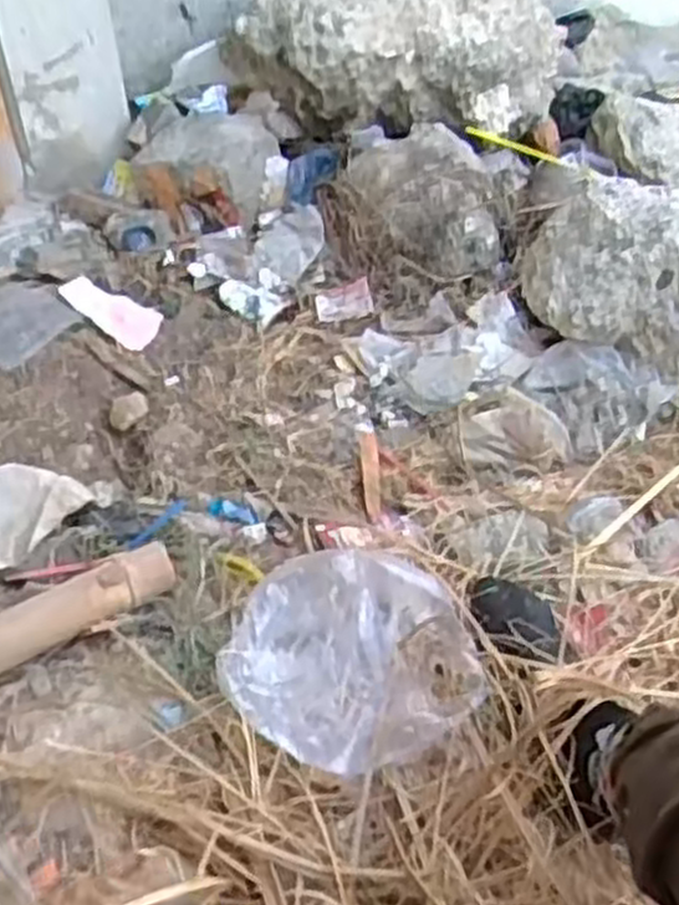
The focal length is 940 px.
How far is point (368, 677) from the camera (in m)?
0.78
